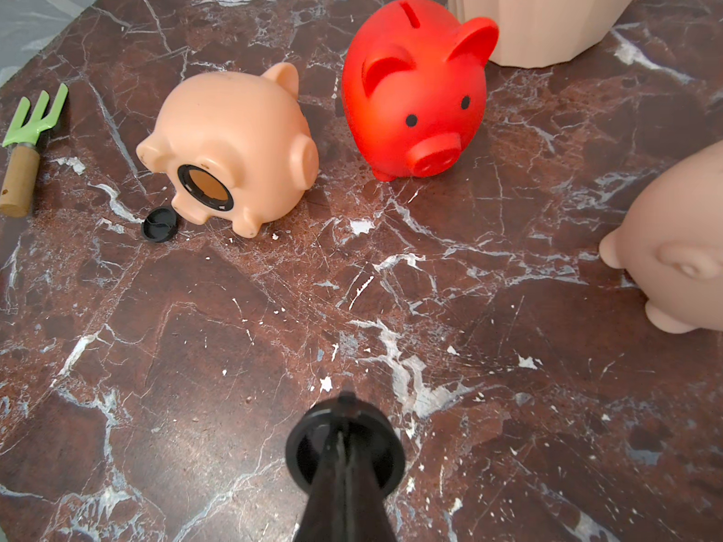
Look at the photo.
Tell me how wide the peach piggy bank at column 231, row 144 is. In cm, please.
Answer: It measures about 11.2 centimetres.
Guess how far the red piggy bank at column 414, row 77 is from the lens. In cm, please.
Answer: Its depth is about 19.2 centimetres.
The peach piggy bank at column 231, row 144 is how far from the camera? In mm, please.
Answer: The depth is 205 millimetres.
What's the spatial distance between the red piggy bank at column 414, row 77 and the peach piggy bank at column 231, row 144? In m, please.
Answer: About 0.124 metres apart.
